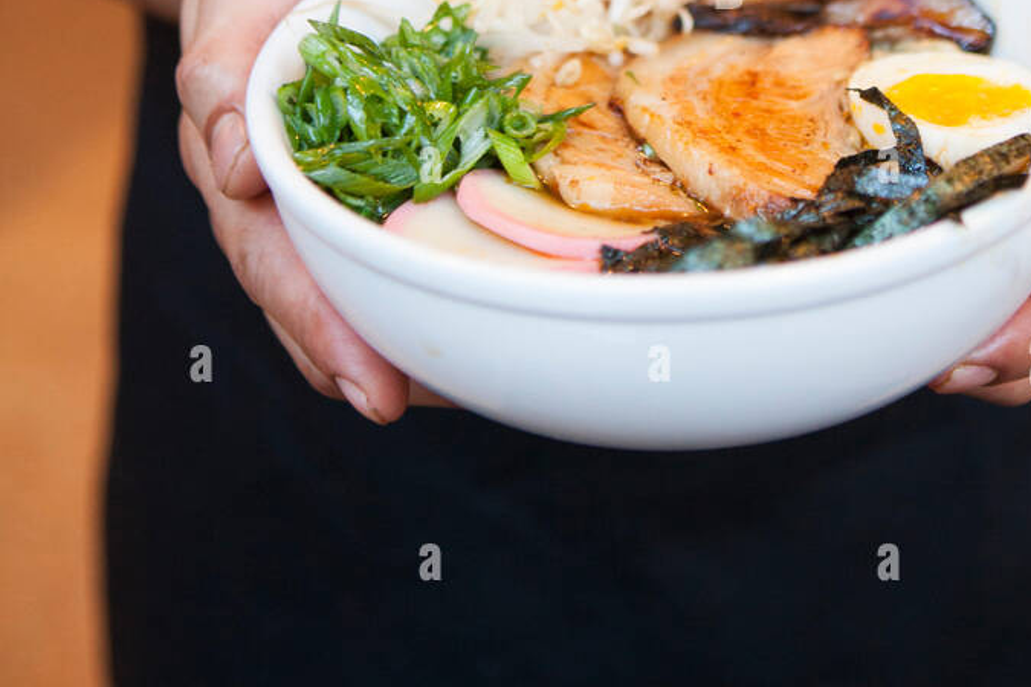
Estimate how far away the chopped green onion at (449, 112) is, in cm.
56.3
